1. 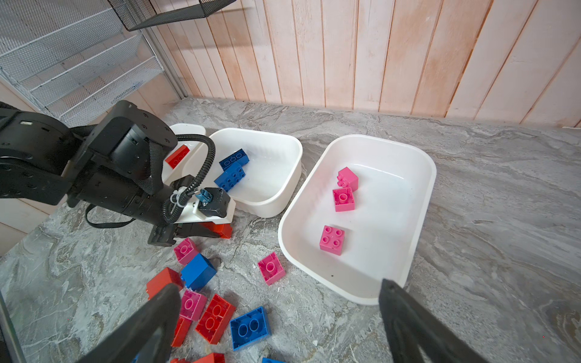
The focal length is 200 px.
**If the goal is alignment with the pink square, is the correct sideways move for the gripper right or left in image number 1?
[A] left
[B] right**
A

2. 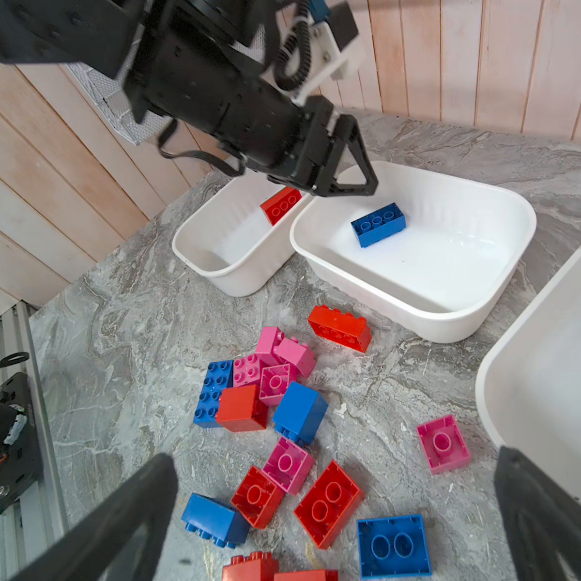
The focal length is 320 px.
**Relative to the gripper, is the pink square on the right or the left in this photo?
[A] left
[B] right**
B

